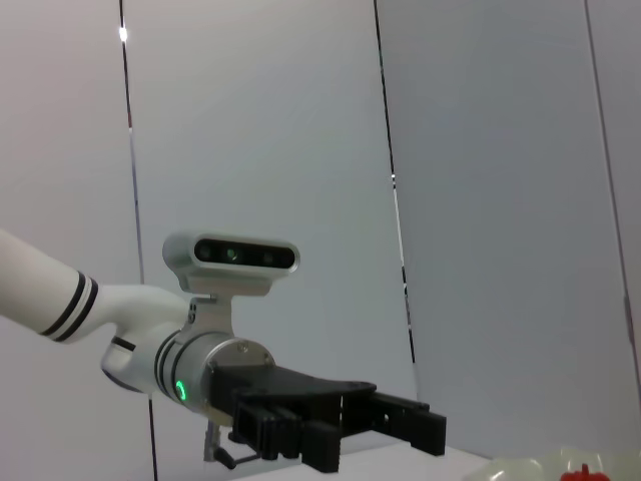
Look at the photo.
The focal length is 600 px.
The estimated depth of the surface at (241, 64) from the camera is 934 mm.
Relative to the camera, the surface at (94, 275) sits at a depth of 830 mm.
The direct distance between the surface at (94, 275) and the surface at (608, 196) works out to 644 mm.
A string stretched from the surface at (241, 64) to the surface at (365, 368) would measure 505 mm.
